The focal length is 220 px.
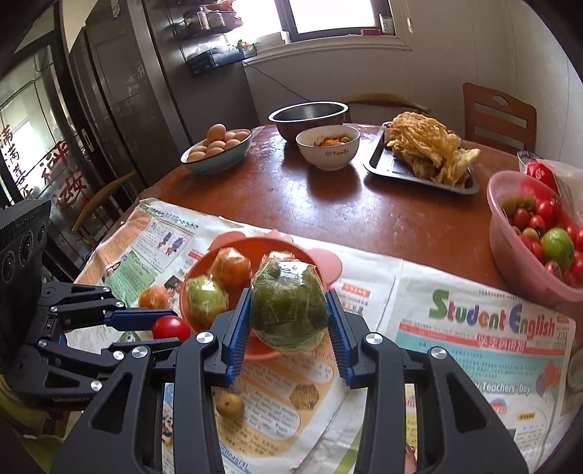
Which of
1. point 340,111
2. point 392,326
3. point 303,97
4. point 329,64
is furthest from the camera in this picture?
point 303,97

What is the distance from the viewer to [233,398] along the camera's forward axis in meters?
0.144

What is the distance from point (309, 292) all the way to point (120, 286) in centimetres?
33.9

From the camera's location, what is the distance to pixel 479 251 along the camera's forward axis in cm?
20.2

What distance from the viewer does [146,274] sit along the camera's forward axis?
0.291 metres

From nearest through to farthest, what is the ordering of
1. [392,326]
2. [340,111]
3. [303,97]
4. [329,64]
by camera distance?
1. [392,326]
2. [340,111]
3. [329,64]
4. [303,97]

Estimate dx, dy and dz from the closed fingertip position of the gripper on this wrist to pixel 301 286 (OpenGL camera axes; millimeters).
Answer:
(5, 16, 30)

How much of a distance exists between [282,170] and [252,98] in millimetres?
1010

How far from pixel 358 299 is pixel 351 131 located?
1.044ft

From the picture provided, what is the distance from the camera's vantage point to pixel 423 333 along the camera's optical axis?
0.164m

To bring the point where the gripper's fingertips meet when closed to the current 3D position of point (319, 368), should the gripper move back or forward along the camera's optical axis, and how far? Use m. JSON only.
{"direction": "forward", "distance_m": 0.038}

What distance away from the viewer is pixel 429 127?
0.284 m

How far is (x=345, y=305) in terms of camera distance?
0.666 feet

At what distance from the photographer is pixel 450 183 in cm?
27.4

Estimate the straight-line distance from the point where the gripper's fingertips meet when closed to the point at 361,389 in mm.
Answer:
104

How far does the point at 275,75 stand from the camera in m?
0.990

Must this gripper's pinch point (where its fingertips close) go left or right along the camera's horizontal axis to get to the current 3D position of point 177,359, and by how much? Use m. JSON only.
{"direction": "left", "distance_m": 0.040}

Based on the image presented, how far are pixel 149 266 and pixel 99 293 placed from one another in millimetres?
175

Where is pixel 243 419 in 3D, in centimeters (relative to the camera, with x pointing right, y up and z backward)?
(-3.8, -15.2, -14.4)

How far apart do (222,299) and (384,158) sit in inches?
14.65

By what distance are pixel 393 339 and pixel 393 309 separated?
0.100ft

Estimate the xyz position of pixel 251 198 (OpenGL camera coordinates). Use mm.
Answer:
(-63, 71, -368)

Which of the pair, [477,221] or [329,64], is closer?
[477,221]

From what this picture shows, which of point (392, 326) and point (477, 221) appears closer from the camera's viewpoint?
point (392, 326)

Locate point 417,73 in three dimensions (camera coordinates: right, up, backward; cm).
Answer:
(62.1, 81.4, -71.8)

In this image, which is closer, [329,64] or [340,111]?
[340,111]

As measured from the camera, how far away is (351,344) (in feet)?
0.248
